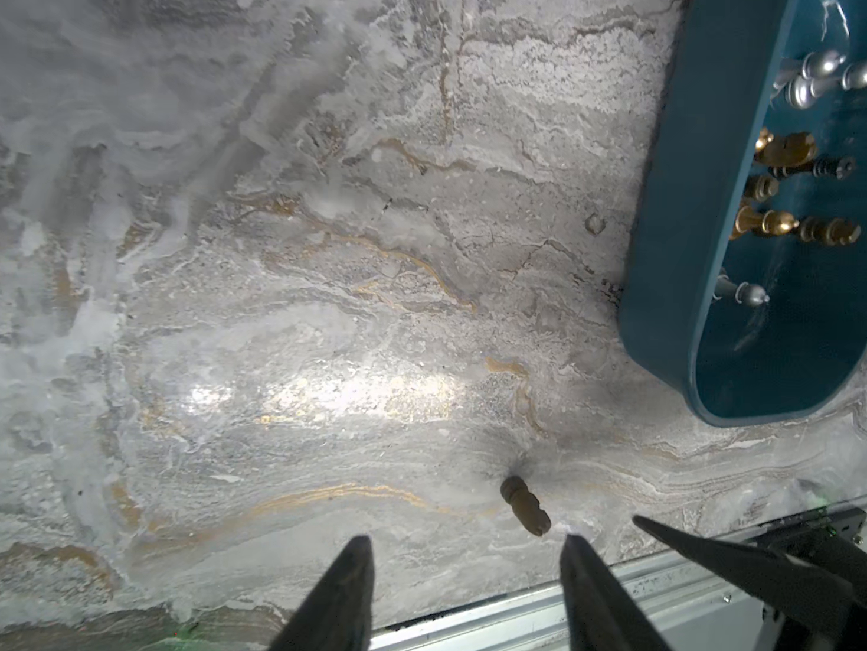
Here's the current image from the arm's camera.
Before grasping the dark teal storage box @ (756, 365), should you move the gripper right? Yes.
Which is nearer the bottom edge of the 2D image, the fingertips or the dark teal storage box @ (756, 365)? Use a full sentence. The fingertips are closer to the bottom edge than the dark teal storage box @ (756, 365).
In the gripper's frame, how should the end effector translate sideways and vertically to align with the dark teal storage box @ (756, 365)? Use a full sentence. The in-plane displacement from the gripper axis to the dark teal storage box @ (756, 365) amounts to 7.9 in to the right and 2.2 in down.
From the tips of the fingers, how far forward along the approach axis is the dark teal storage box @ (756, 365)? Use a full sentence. The fingertips would come level with the dark teal storage box @ (756, 365) after a forward move of 7.0 in.
